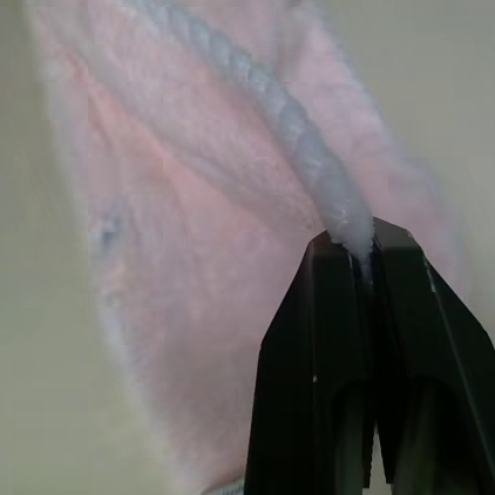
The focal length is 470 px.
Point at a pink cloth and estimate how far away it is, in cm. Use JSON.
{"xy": [202, 202], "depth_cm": 13.7}
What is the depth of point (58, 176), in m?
0.155
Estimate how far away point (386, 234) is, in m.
0.079
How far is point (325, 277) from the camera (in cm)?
7.1
